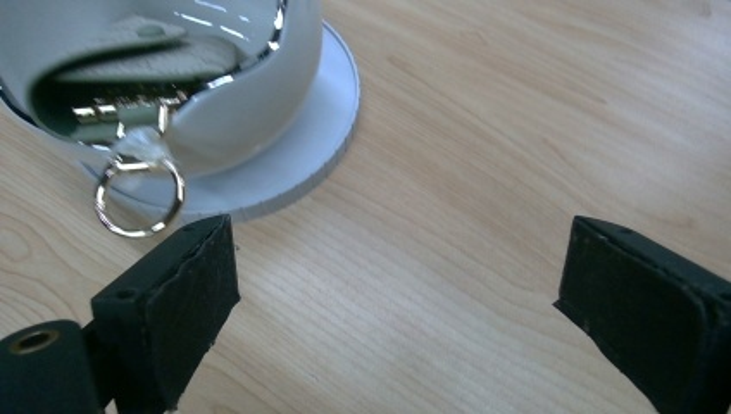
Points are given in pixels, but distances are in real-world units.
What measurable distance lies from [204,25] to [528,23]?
0.23 metres

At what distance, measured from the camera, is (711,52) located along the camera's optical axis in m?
0.28

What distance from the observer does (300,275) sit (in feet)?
0.62

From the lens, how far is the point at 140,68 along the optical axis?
5.18 inches

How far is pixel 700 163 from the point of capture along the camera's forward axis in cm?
23.7

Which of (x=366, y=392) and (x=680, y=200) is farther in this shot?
(x=680, y=200)

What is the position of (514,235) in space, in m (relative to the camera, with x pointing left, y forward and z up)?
(-0.083, 0.207, -0.016)

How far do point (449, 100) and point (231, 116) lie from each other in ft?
0.51

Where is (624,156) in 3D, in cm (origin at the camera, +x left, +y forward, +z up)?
(-16.5, 23.6, 3.2)

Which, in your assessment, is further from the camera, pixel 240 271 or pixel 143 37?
pixel 240 271

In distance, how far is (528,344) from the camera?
7.17 inches

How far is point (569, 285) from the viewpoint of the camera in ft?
0.29

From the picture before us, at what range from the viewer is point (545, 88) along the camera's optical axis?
0.26 metres

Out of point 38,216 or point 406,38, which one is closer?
point 38,216

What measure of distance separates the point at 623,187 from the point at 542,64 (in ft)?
0.34

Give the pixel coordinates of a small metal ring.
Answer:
(138, 197)

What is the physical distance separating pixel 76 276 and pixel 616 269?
0.716 ft

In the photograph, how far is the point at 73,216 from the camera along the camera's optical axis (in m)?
0.19
